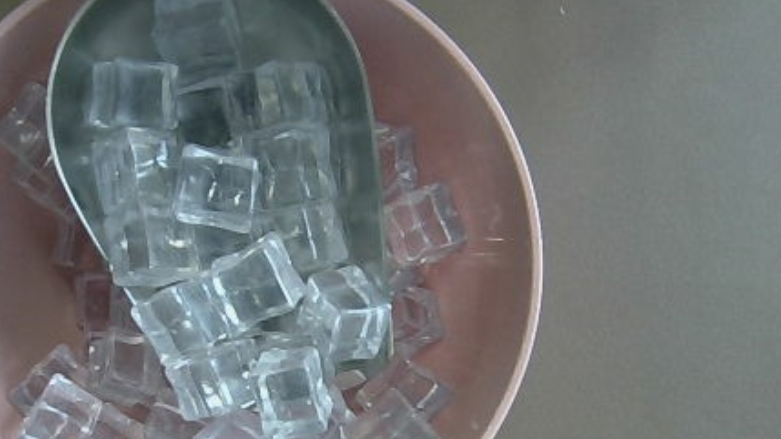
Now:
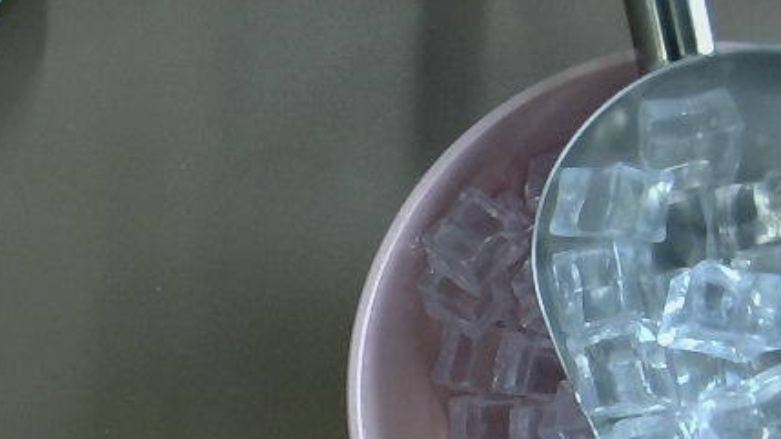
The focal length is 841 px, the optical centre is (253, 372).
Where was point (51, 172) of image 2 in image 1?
out of view
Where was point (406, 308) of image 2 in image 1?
out of view
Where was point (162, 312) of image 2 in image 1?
out of view
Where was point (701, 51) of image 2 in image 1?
out of view
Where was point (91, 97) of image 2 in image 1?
out of view
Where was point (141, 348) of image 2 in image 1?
out of view
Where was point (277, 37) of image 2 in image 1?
out of view
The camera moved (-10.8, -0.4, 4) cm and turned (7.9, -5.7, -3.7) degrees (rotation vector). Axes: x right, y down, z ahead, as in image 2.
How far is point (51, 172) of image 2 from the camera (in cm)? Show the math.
In image 1: out of view, so can't triangulate
Estimated depth ~ 34.8 cm
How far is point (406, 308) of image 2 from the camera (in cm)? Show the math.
In image 1: out of view, so can't triangulate
Estimated depth ~ 27.5 cm
